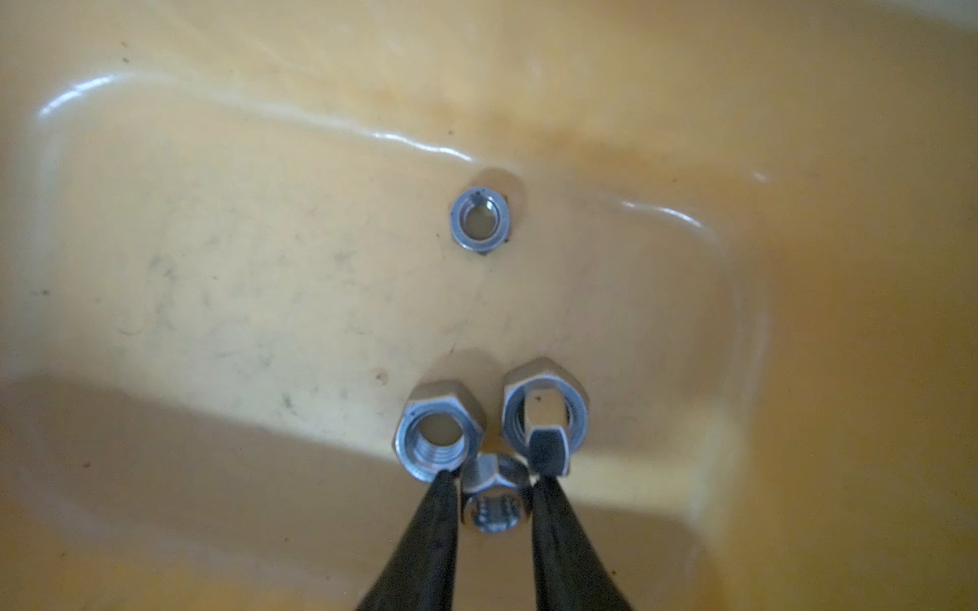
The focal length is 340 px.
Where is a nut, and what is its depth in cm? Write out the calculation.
Position in the image: (446, 397)
Endpoints: (402, 417), (480, 445)
Span in the image = √((480 − 402)² + (445 − 417)²) = 83 px
Physical span ≈ 2.3 cm
Depth = focal length × physical span ÷ span in the image = 340 × 2.3 ÷ 83 = 9.4 cm
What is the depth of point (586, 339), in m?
0.101
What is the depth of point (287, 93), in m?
0.094
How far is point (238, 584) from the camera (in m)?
0.107
